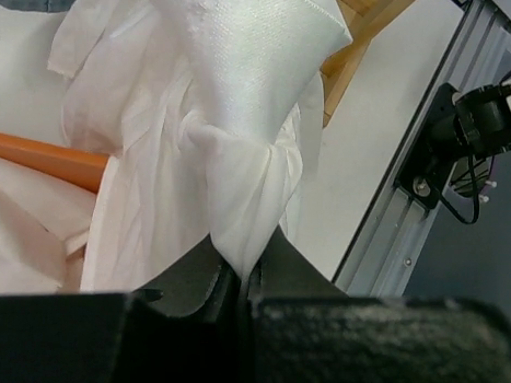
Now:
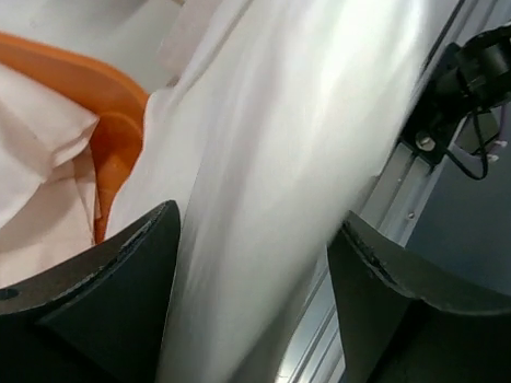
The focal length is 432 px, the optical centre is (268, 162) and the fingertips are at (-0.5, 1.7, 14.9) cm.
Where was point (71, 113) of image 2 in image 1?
[83, 202]
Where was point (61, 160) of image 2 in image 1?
[73, 247]
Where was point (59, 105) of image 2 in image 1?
[71, 196]
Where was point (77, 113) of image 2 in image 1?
[89, 201]
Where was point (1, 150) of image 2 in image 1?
[18, 263]
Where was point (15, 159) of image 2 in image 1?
[32, 269]
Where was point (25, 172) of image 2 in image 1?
[42, 279]
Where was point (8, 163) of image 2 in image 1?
[25, 275]
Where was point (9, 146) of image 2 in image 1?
[25, 256]
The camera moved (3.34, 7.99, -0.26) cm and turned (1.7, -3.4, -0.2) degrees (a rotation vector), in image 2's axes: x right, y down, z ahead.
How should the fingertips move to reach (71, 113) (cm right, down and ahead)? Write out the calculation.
In image 1: (83, 202)
Lens distortion: small
Without the rotation = (83, 202) rotated by (-1.7, 3.4, 0.2) degrees = (112, 213)
Parallax in y = 213 - 113 = 100 px
Pixels from centre = 213 - 162 = 51 px
Depth = (focal length * move down - pixels from centre * move ahead) / parallax = (432 * 7.99 - 51 * (-0.26)) / 100 = (3451.68 - (-13.26)) / 100 = 3464.94 / 100 = 34.6 cm
Right of the camera = (x - centre x) * depth / focal length = (71 - 268) * 34.6 / 432 = -15.8 cm
Down from the camera = (y - centre y) * depth / focal length = (113 - 162) * 34.6 / 432 = -3.9 cm
From the fingertips = (right, down, depth) - fingertips = (-15.8, -3.9, 34.6) - (-0.5, 1.7, 14.9) = (-15.3, -5.6, 19.7) cm
Is that point where the fingertips would close? no
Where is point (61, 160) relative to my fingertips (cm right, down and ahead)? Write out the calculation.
In image 1: (73, 247)
Lens distortion: small
Without the rotation = (73, 247) rotated by (-1.7, 3.4, 0.2) degrees = (102, 258)
Parallax in y = 258 - 160 = 98 px
Pixels from centre = 258 - 162 = 96 px
Depth = (focal length * move down - pixels from centre * move ahead) / parallax = (432 * 7.99 - 96 * (-0.26)) / 98 = (3451.68 - (-24.96)) / 98 = 3476.64 / 98 = 35.5 cm
Right of the camera = (x - centre x) * depth / focal length = (61 - 268) * 35.5 / 432 = -17.0 cm
Down from the camera = (y - centre y) * depth / focal length = (160 - 162) * 35.5 / 432 = -0.2 cm
From the fingertips = (right, down, depth) - fingertips = (-17.0, -0.2, 35.5) - (-0.5, 1.7, 14.9) = (-16.5, -1.9, 20.6) cm
Is that point where the fingertips would close? no
